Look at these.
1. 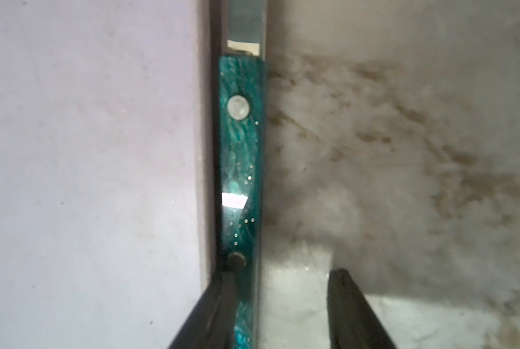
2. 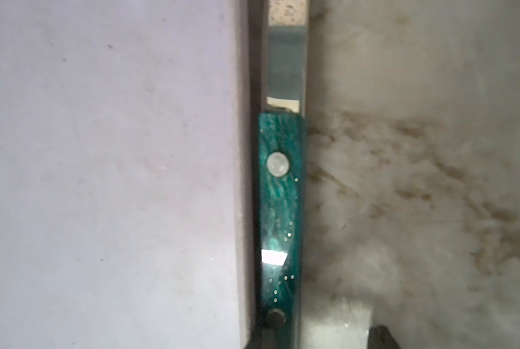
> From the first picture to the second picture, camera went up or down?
up
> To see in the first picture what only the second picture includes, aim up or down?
up
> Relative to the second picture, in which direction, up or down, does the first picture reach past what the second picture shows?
down
